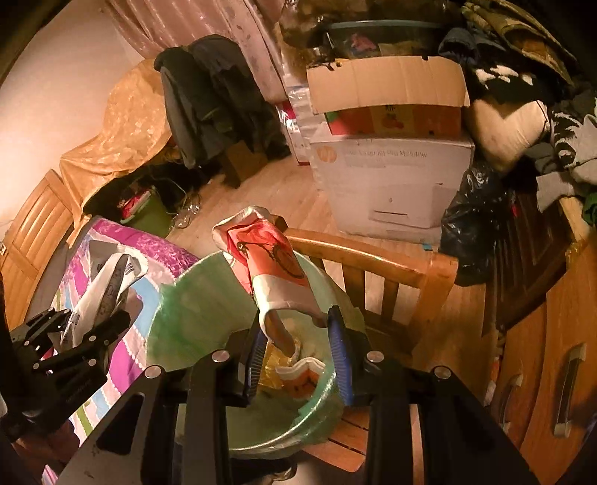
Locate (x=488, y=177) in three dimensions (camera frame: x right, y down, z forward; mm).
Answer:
(501, -202, 423)

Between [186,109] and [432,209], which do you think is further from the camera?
[186,109]

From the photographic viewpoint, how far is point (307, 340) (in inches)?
12.55

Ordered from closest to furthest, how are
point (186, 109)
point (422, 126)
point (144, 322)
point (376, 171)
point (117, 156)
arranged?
point (144, 322) < point (422, 126) < point (376, 171) < point (186, 109) < point (117, 156)

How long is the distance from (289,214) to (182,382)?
111.0 cm

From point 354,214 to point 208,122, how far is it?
901 millimetres

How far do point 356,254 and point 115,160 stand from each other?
1.566 m

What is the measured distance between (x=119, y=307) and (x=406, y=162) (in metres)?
0.696

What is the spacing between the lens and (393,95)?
1.278 feet

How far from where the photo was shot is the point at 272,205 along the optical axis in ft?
4.051

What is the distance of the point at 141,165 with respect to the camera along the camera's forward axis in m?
1.071

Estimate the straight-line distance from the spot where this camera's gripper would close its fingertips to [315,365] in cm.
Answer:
19.0

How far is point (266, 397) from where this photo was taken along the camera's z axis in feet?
0.995

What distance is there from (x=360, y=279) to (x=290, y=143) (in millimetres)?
1220

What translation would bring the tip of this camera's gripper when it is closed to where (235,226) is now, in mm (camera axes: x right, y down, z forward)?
(-35, -52, -10)

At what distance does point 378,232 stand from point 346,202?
0.600 ft

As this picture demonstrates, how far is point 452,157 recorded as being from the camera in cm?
48.2

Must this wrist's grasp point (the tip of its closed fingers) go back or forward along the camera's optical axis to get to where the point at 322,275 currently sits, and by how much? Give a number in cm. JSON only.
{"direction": "forward", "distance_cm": 9.4}

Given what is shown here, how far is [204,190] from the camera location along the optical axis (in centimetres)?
160.5

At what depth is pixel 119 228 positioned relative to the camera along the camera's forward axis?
1.922ft

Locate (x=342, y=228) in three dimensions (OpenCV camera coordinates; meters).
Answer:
(0.182, -0.108, 0.930)

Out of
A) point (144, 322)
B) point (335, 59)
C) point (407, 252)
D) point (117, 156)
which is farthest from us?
point (117, 156)

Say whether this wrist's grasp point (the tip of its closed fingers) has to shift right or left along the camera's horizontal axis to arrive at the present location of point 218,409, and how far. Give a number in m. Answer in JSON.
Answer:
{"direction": "left", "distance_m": 0.023}

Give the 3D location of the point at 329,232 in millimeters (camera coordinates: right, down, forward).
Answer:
(136, -96, 994)

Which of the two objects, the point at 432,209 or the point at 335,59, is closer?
the point at 335,59

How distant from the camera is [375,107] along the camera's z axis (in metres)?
0.501

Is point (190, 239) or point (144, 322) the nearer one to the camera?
point (144, 322)
